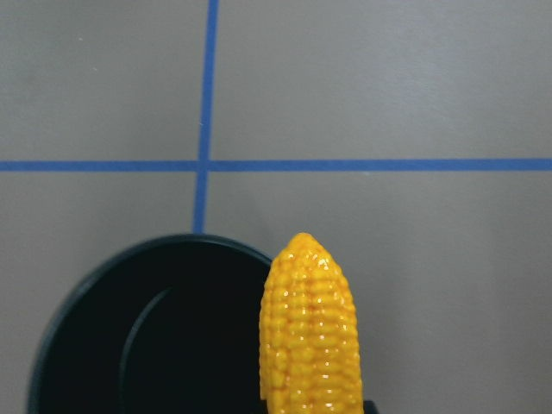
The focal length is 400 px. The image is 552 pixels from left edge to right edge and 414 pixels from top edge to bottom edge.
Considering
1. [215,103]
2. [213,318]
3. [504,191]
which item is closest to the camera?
[213,318]

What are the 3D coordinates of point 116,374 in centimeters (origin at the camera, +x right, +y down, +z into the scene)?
(-10.8, 11.4, 26.9)

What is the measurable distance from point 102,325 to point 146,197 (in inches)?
4.60

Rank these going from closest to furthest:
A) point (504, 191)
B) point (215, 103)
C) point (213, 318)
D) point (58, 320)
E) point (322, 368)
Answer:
1. point (322, 368)
2. point (58, 320)
3. point (213, 318)
4. point (504, 191)
5. point (215, 103)

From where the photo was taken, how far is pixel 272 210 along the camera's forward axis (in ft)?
1.048

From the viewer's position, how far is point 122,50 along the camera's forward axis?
0.377m

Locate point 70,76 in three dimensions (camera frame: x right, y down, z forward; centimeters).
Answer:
(-19.4, -12.2, 37.5)

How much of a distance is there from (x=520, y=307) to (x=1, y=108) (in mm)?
471

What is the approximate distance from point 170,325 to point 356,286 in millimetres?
139

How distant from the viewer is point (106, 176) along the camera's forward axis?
0.342 metres

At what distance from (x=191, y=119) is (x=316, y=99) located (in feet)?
0.362

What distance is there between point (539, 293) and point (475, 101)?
0.157m

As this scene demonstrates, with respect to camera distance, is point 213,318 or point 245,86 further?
point 245,86

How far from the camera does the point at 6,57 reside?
389mm

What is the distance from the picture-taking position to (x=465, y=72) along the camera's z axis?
0.336m

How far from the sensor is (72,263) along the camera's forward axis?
12.74 inches

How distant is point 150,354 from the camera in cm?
28.0

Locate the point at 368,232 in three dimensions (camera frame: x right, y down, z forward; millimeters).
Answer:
(71, 21, 307)

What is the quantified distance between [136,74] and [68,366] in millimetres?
255

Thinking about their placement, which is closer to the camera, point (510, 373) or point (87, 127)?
point (510, 373)

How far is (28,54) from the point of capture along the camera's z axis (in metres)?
0.387

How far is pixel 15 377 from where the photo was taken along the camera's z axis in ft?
0.993

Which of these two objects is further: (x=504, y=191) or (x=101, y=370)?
(x=504, y=191)
